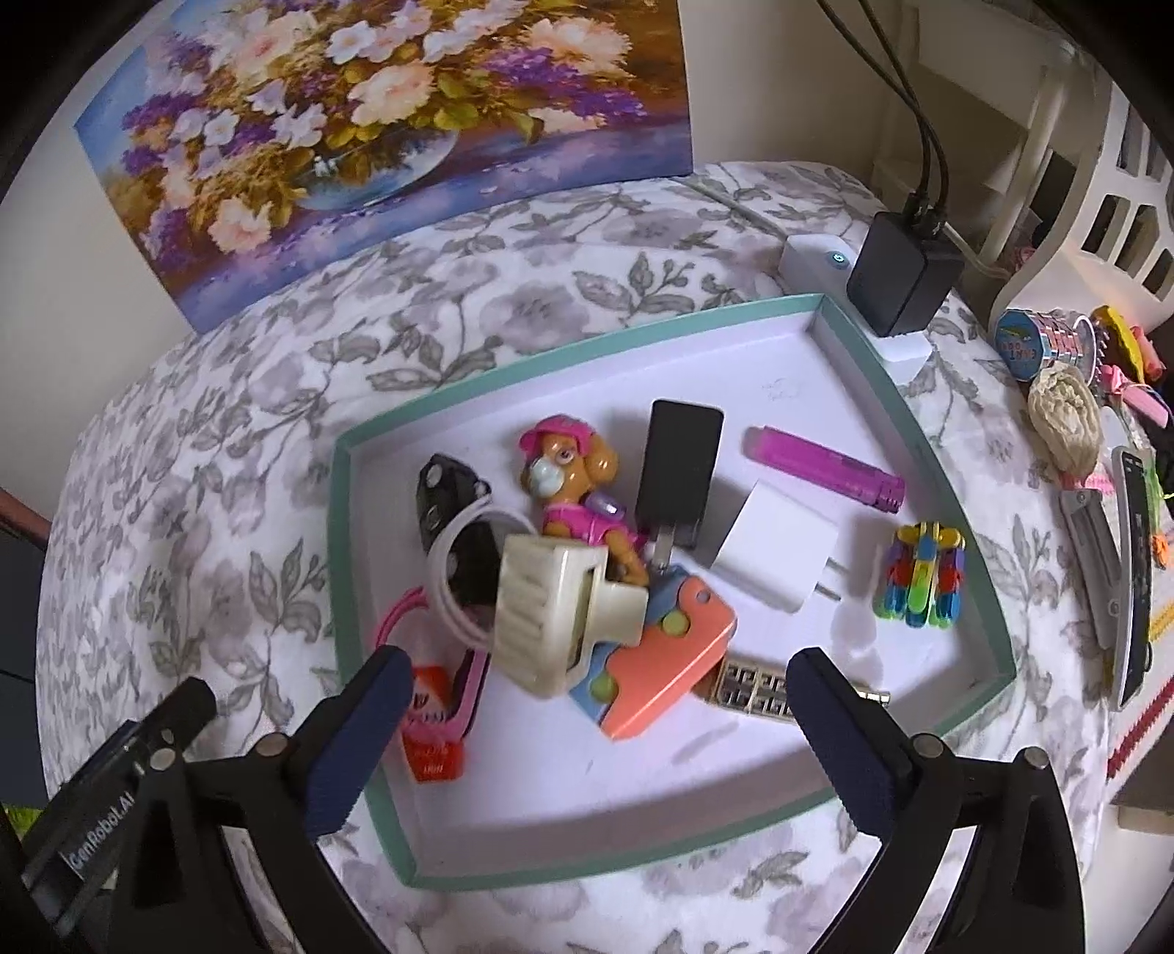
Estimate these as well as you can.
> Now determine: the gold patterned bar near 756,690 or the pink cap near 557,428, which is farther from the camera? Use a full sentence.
Checking the gold patterned bar near 756,690 against the pink cap near 557,428, the farther from the camera turns out to be the pink cap.
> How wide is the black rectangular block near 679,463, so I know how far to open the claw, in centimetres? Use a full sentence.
The width across the black rectangular block near 679,463 works out to 2.7 cm.
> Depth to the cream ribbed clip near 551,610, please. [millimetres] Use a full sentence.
Along the camera's viewing axis, the cream ribbed clip near 551,610 is 135 mm out.
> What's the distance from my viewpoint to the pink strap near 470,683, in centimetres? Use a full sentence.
The distance between the lens and the pink strap near 470,683 is 16.7 cm.
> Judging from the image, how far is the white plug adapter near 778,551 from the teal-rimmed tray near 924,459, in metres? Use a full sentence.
The distance of the white plug adapter near 778,551 from the teal-rimmed tray near 924,459 is about 0.100 m.
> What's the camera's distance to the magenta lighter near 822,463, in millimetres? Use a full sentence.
Along the camera's viewing axis, the magenta lighter near 822,463 is 196 mm out.
